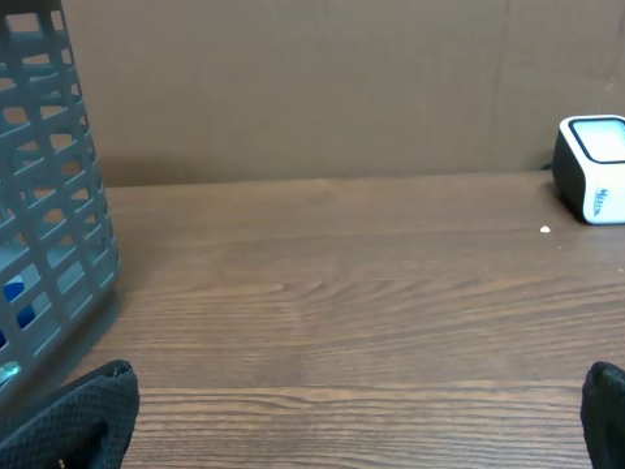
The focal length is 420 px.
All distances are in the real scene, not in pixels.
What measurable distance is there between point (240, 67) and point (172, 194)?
204 millimetres

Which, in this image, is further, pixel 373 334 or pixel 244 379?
pixel 373 334

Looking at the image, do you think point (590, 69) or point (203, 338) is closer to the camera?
point (203, 338)

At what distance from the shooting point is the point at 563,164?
0.477 meters

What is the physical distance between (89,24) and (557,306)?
0.651 meters

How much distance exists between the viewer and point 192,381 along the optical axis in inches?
12.61

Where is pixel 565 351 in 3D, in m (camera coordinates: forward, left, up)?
(0.299, -0.191, -0.088)

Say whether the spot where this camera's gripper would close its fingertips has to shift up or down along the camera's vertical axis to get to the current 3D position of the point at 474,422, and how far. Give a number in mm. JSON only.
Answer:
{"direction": "down", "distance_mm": 86}

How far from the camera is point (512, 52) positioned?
519 mm

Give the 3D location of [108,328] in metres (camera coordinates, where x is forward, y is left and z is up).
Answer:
(0.383, 0.175, -0.082)

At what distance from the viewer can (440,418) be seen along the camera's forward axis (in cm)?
26.6

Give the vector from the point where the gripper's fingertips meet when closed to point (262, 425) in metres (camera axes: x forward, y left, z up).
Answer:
(0.185, 0.041, -0.091)

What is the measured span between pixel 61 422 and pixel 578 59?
0.636 metres

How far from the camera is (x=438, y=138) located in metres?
0.586

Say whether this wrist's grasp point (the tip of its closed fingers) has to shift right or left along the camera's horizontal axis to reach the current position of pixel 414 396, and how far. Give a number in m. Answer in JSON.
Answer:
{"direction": "right", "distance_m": 0.061}

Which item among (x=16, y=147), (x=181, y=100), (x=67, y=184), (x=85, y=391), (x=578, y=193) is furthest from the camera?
(x=181, y=100)

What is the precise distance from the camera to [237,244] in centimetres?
48.8

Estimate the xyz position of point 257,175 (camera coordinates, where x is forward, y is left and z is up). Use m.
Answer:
(0.654, 0.082, 0.090)

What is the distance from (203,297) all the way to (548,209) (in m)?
0.403

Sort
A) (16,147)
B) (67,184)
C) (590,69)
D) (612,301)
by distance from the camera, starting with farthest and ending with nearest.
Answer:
1. (590,69)
2. (612,301)
3. (67,184)
4. (16,147)

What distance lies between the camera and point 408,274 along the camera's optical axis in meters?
0.404

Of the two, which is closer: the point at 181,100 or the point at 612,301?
the point at 612,301

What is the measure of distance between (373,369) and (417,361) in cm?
3.4

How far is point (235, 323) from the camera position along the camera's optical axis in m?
0.370

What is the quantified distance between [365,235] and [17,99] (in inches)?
12.80

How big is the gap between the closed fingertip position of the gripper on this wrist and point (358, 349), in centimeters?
24.0

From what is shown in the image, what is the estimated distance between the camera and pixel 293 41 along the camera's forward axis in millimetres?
554
